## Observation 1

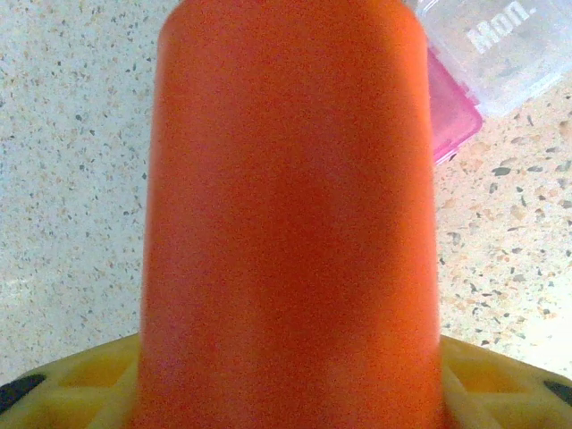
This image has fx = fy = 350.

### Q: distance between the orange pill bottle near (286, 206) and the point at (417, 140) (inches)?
1.1 in

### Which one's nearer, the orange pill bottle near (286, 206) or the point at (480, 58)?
the orange pill bottle near (286, 206)

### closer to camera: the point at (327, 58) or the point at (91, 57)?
the point at (327, 58)

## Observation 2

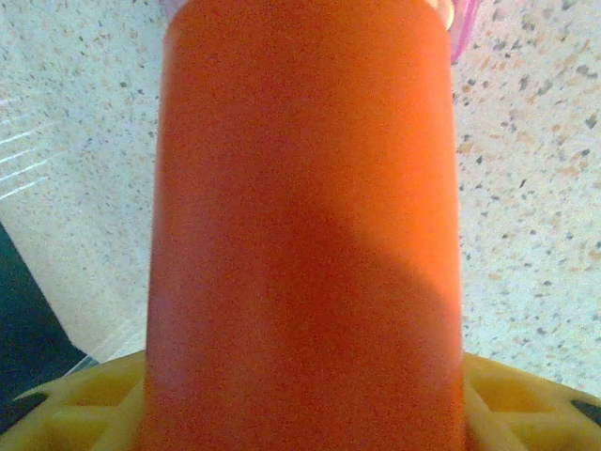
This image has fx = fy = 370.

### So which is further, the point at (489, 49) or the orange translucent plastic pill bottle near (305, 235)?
the point at (489, 49)

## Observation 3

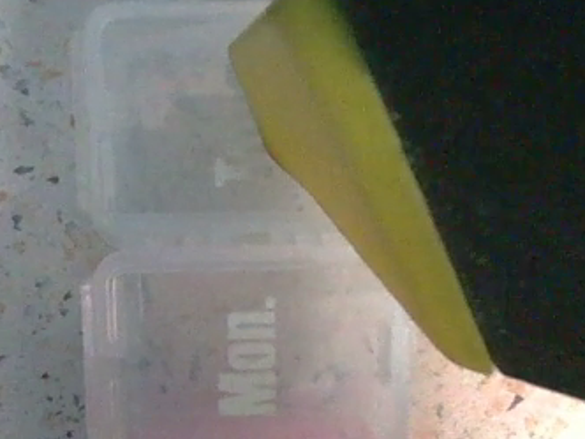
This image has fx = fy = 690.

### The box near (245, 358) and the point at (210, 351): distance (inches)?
0.2 in

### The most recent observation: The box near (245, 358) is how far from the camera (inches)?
3.5 in

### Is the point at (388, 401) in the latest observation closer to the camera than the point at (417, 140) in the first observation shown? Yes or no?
no

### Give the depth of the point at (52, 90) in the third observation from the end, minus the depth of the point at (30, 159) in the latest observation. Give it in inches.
3.5 in

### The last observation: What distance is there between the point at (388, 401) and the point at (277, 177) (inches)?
1.4 in

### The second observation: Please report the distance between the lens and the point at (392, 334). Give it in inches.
2.0 in

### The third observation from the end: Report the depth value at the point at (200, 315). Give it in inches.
2.1 in

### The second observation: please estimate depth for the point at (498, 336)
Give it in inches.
6.1 in

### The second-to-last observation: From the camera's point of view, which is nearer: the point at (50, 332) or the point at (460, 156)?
the point at (460, 156)

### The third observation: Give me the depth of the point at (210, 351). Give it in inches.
3.5 in

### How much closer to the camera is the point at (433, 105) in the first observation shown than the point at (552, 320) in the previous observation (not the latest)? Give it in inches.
1.4 in

